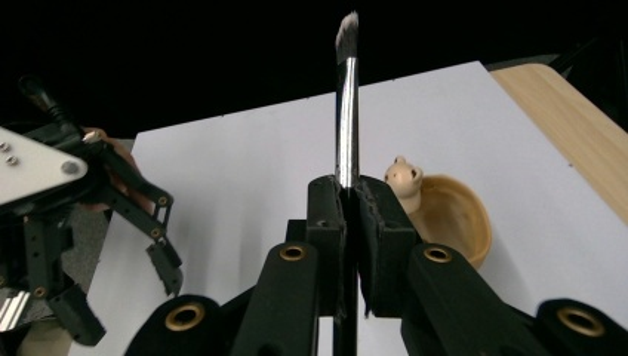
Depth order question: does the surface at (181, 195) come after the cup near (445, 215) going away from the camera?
yes
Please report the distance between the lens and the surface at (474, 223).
The surface at (474, 223) sits about 23.7 cm away.
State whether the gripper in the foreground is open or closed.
Closed on an object
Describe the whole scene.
A black gripper in the foreground holds a brush upright over a white tabletop. A tan bowl-like container with a small animal figure on its rim sits to the right, and another black robotic gripper is on the left. The background is mostly dark, with a light wood surface at the right.
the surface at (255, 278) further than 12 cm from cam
yes
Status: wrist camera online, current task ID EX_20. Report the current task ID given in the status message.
The current task ID is EX_20.
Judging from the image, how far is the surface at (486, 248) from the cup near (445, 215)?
The distance is about 5.9 cm.
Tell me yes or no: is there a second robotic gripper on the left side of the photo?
Yes
